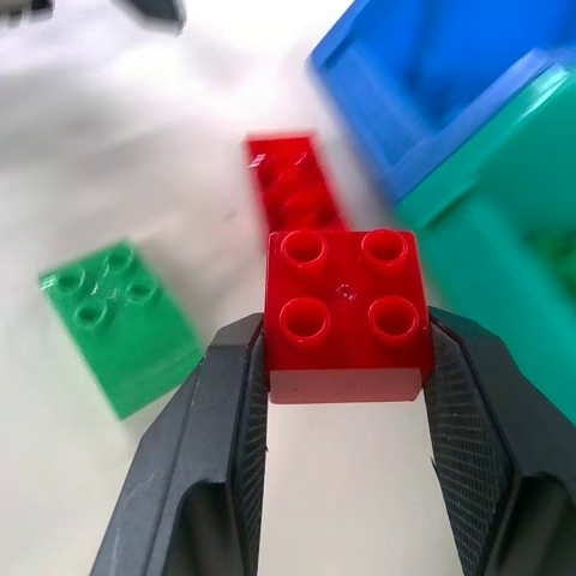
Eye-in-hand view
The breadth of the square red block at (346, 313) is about 0.032 meters.
